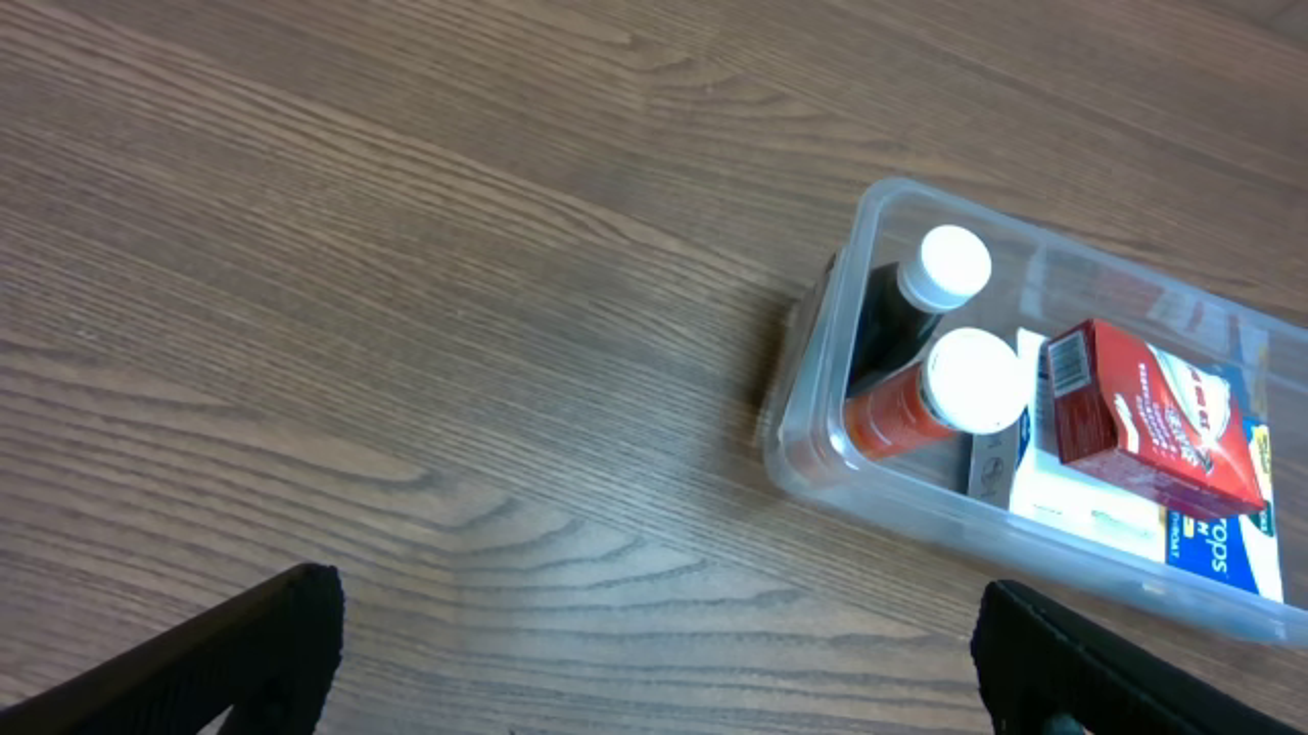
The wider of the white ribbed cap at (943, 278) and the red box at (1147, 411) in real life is the red box.
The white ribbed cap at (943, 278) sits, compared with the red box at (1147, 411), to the left in the photo.
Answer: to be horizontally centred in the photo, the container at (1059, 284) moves left.
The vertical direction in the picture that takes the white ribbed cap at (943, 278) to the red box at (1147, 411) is down.
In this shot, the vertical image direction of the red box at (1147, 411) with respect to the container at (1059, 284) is down.
